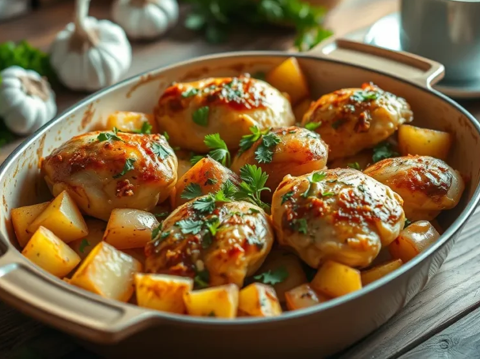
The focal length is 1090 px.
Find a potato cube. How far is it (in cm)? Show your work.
Pixel: (107, 272)
Endpoints: (77, 269), (141, 271)
Size in the image = sqrt((141 - 77)^2 + (271 - 269)^2) = 64 px
Physical size: about 3.8 cm
Distance = focal length * physical size / size in the image = 1090 * 3.8 / 64 = 64.7 cm
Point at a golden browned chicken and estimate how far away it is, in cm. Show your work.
Pixel: (220, 110)
Endpoints: (156, 116), (289, 103)
Size in the image = sqrt((289 - 156)^2 + (116 - 103)^2) = 134 px
Physical size: about 9.4 cm
Distance = focal length * physical size / size in the image = 1090 * 9.4 / 134 = 76.5 cm
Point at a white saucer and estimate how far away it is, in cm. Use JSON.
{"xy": [471, 87], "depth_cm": 89.3}
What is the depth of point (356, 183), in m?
0.679
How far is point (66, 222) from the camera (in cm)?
69.3
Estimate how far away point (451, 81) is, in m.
0.901
